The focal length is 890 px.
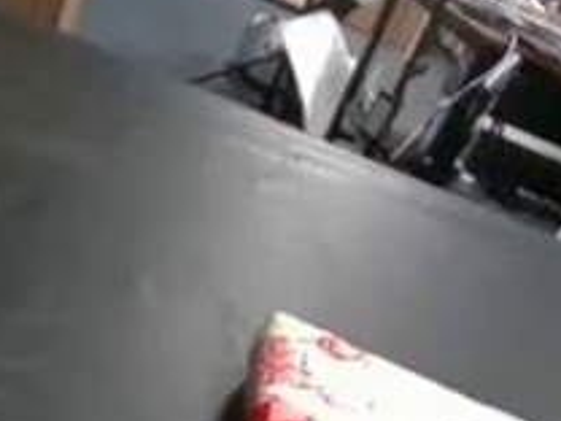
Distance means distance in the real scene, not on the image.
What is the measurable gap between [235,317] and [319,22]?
125.80 inches

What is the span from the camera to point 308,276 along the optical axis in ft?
1.370

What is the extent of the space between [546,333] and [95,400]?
296 mm

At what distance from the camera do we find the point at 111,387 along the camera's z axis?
0.903 ft

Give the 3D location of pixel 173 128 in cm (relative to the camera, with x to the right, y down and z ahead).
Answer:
(-6.2, -4.7, 51.4)

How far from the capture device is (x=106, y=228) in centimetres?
37.1

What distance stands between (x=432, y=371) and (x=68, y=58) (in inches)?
11.90

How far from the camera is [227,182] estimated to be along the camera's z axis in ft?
1.566

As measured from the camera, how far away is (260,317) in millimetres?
362

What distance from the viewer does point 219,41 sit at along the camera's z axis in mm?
4421

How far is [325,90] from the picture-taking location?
11.078ft

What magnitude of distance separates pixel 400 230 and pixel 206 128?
13.1 cm

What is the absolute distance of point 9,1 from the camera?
1110 mm

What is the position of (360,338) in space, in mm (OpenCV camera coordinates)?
(34, 56, 383)

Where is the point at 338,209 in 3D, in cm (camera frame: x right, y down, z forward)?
(3.3, 0.0, 51.3)

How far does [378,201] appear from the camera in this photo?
0.559 metres

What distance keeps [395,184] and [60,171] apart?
26.7 cm
